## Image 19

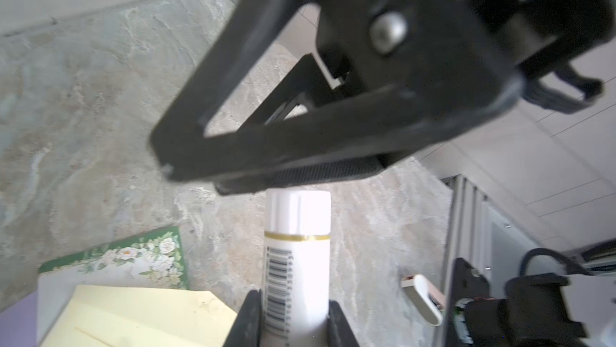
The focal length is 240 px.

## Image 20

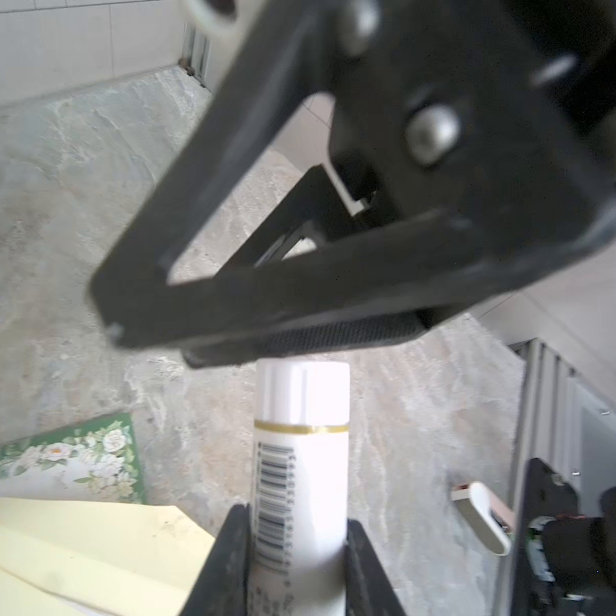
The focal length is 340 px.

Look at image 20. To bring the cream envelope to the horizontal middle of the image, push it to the right.
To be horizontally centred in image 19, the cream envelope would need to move right.
